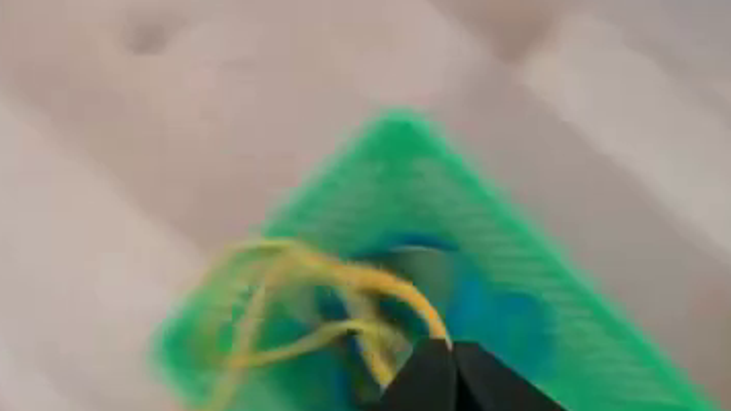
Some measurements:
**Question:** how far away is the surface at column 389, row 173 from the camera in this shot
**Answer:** 239 millimeters

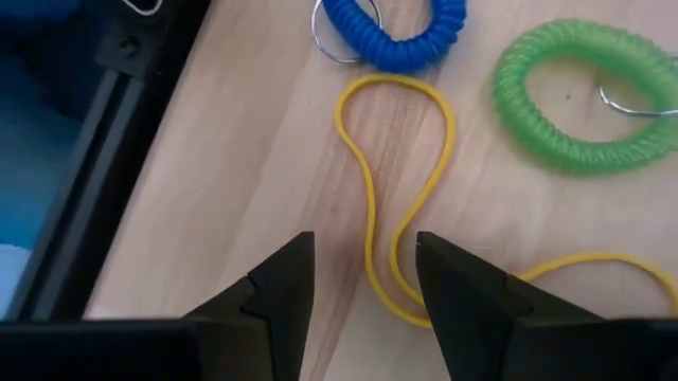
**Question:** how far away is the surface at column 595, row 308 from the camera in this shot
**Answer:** 99 millimeters

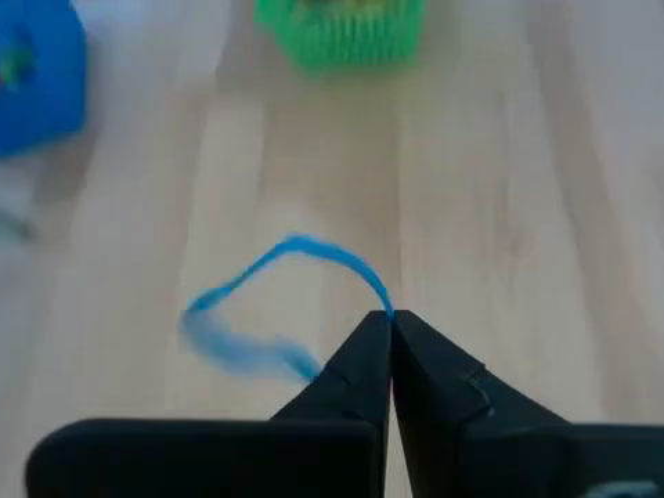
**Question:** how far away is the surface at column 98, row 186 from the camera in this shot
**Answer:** 340 millimeters

